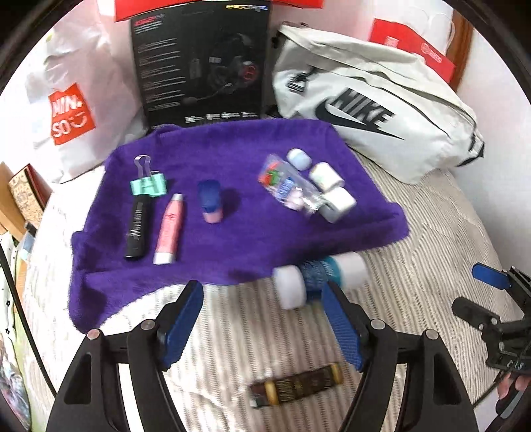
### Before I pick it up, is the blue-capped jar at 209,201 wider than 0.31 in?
Yep

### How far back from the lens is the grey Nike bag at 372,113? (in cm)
Depth: 23.1 cm.

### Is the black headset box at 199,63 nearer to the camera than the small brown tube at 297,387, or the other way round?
The small brown tube sits closer.

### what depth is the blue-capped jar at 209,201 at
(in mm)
Looks like 182 mm.

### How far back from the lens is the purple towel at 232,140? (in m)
About 0.274 m.

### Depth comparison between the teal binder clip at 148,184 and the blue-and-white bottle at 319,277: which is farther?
The teal binder clip is farther.

